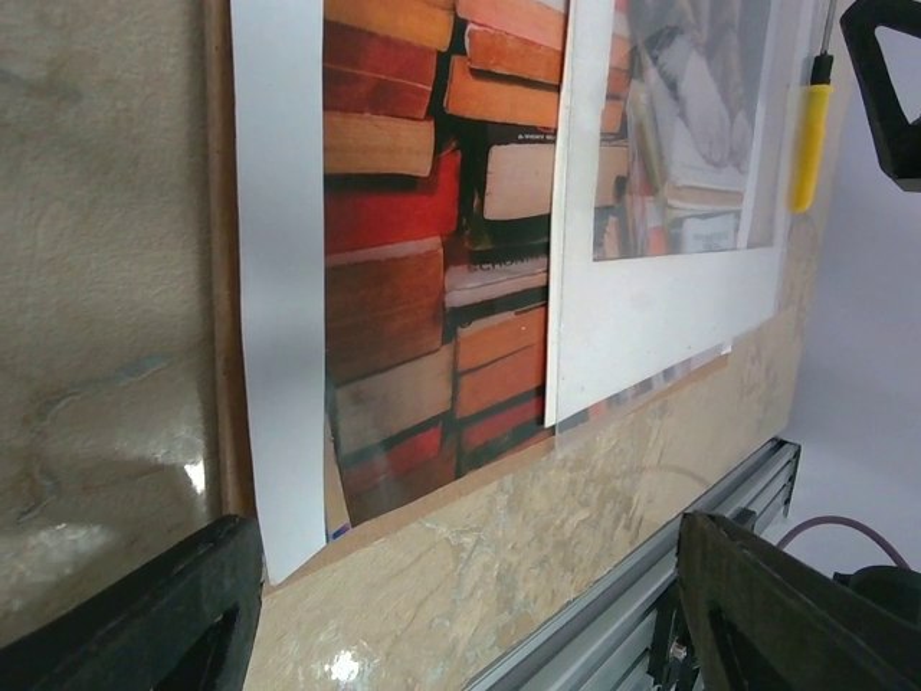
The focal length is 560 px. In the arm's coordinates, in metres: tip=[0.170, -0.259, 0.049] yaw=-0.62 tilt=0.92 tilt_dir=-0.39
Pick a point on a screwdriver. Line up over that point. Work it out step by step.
Screwdriver: at (820, 89)
Spot straight below the gripper: (334, 483)
Error right in the image ≈ 0.395 m
Error up in the image ≈ 0.122 m
Image right, in the arm's axes = (cos(yaw), sin(yaw)) = (cos(-0.62), sin(-0.62)) = (0.814, -0.581)
Image up, in the arm's axes = (-sin(yaw), cos(yaw)) = (0.581, 0.814)
Move = error right × image right + error up × image up = 0.395 × (0.814, -0.581) + 0.122 × (0.581, 0.814) = (0.392, -0.130) m
Goal = tip + move = (0.170, -0.259) + (0.392, -0.130) = (0.562, -0.389) m
Length of the move = √(0.392² + (-0.130)²) = 0.413 m
Lined up before the move (within 0.02 m)? 0.413 ≥ 0.02, so no
